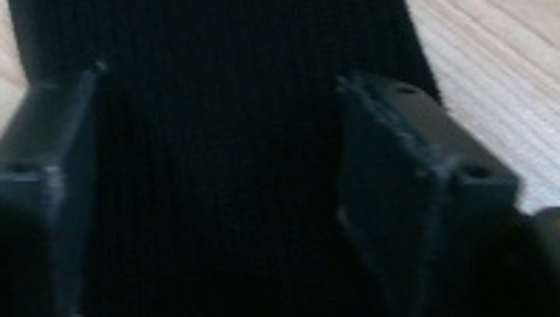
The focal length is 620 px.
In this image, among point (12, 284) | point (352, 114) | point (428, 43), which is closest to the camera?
point (12, 284)

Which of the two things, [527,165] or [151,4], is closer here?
[151,4]

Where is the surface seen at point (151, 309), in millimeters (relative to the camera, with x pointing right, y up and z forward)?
(-19, -22, 90)

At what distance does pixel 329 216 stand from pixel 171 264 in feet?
0.082

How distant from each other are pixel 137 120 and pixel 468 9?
0.230 feet

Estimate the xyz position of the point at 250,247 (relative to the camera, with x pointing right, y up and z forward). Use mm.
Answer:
(-5, -13, 94)

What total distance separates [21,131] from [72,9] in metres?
0.028

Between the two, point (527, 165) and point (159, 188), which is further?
point (527, 165)

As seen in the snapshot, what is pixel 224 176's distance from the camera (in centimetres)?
9.4

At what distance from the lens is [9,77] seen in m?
0.104

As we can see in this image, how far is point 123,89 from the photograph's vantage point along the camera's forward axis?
93 millimetres

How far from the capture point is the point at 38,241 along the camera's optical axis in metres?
0.067

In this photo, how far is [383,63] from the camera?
0.333 feet

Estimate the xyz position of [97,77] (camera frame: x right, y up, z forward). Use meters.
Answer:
(-0.028, 0.012, 0.092)

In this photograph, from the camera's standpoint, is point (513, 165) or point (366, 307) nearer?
point (366, 307)

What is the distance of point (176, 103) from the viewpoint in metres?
0.094

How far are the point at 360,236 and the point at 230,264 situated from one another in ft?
0.063

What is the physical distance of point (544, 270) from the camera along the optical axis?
0.229 feet

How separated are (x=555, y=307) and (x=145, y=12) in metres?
0.066

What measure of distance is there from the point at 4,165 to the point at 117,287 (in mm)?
31

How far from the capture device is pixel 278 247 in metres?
0.095

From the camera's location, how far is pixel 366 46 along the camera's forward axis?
101 millimetres

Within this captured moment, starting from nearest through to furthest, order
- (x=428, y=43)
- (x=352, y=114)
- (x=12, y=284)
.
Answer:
(x=12, y=284) < (x=352, y=114) < (x=428, y=43)
